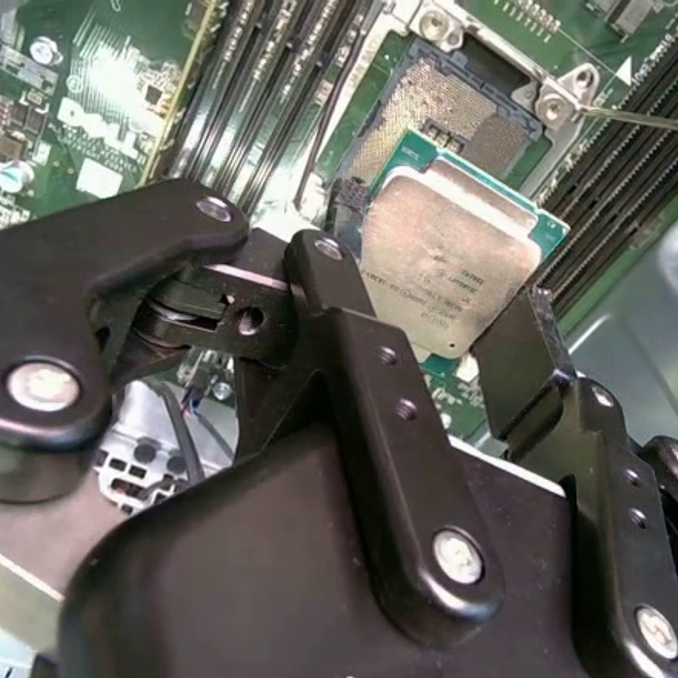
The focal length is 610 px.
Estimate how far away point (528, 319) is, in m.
0.149
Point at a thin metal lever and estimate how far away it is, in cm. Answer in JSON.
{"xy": [664, 123], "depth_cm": 16.2}
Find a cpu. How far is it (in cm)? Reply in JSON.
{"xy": [452, 260], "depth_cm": 14.9}
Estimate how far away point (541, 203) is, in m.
0.223
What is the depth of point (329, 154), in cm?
20.9
